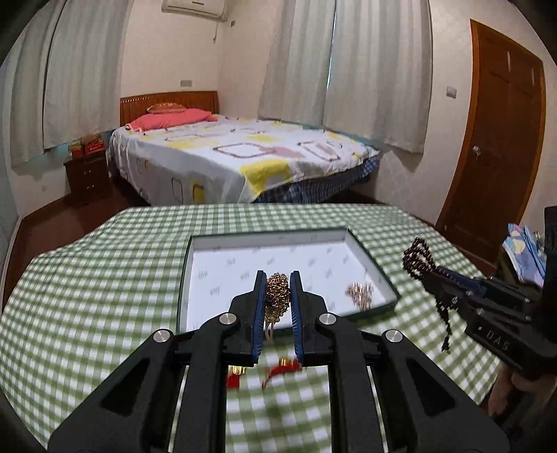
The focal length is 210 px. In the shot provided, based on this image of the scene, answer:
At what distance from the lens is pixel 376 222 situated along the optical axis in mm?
583

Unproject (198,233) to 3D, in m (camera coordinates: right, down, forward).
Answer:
(-0.189, 0.019, 0.479)

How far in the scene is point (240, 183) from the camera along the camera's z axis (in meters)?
0.62

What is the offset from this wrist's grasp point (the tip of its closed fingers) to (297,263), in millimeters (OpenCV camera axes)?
(36, 37, 267)

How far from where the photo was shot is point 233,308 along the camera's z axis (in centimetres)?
8.9

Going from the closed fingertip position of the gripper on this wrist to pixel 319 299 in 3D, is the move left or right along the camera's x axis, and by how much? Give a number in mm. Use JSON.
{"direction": "right", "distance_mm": 19}

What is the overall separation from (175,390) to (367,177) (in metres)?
1.91

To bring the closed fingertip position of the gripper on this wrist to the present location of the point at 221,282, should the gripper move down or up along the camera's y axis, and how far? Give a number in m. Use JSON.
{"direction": "down", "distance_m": 0.061}

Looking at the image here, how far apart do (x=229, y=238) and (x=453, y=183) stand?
1.79 meters

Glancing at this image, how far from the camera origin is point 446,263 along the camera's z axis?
1.387 ft

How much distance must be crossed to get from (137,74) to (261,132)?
1.82 metres

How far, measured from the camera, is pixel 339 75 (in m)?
1.49

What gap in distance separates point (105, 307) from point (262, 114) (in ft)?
7.60

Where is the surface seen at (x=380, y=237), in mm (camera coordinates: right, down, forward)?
(257, 32, 501)

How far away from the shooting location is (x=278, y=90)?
190.0 cm

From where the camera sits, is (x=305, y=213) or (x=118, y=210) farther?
(x=118, y=210)

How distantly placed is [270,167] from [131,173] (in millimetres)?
1269

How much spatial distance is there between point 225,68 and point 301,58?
127.1cm

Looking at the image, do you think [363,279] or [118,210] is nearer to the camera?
[363,279]

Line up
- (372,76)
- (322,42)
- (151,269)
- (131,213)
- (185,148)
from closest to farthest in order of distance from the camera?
1. (151,269)
2. (131,213)
3. (185,148)
4. (372,76)
5. (322,42)

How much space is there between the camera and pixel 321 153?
3.641 ft

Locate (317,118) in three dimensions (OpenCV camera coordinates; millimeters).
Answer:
(359, -983, 1800)

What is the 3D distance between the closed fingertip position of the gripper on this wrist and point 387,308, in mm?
259

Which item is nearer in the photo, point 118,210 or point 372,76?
point 372,76

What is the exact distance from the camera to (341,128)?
1.70 metres

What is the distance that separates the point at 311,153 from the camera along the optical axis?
1.03m

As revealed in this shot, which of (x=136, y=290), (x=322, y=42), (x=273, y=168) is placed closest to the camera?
(x=136, y=290)
